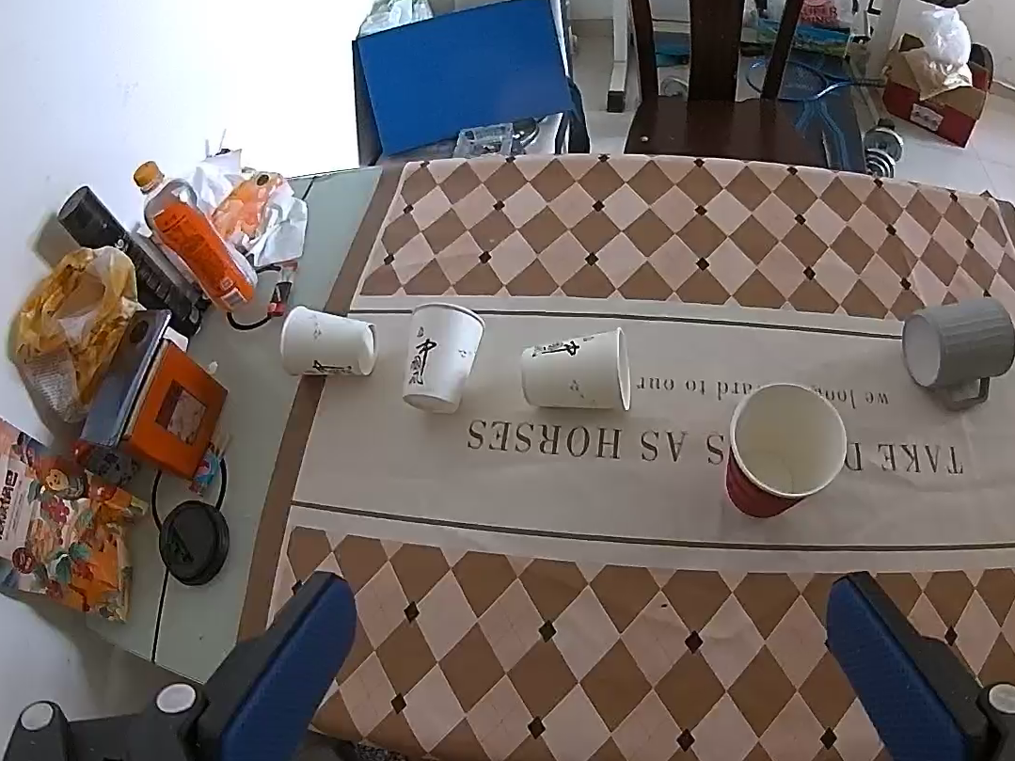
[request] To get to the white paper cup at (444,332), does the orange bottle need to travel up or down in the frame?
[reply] Down
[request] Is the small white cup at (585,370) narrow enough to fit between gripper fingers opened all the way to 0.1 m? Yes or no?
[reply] Yes
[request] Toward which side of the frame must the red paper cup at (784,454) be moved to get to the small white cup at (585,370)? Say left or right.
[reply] Left
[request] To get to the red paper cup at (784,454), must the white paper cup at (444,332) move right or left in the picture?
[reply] Right
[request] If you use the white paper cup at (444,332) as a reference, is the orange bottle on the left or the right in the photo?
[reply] Left
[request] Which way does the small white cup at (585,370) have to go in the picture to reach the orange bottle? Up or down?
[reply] Up
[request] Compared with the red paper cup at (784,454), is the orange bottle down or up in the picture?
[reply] Up
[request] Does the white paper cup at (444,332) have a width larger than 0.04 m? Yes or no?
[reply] Yes
